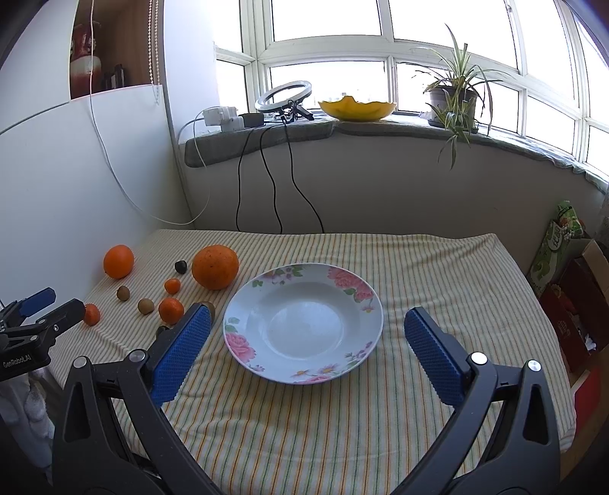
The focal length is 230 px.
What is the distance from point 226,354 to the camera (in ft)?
0.774

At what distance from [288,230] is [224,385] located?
0.463m

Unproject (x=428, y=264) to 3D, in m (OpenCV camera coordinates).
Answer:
(0.196, 0.038, 0.341)

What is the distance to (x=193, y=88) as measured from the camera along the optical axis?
582 mm

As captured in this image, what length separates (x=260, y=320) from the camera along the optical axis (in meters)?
0.271

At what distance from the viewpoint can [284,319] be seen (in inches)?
10.90

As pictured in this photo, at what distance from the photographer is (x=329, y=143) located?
49.6cm

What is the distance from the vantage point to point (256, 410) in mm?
179

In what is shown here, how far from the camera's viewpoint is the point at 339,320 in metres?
0.267

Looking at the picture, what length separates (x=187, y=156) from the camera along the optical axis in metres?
0.571

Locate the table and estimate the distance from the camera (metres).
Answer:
(437,266), 0.333 metres

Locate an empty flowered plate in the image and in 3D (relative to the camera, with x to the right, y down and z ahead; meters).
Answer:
(303, 322), at (-0.003, 0.099, 0.271)

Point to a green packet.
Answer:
(559, 235)

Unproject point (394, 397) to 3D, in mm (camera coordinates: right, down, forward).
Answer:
(86, 152, 178)

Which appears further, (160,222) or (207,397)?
(160,222)

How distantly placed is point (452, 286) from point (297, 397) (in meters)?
0.262

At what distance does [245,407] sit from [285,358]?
0.069 meters

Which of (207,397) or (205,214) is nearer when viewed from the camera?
(207,397)

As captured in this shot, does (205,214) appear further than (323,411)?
Yes

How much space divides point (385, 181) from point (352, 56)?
34.85 inches
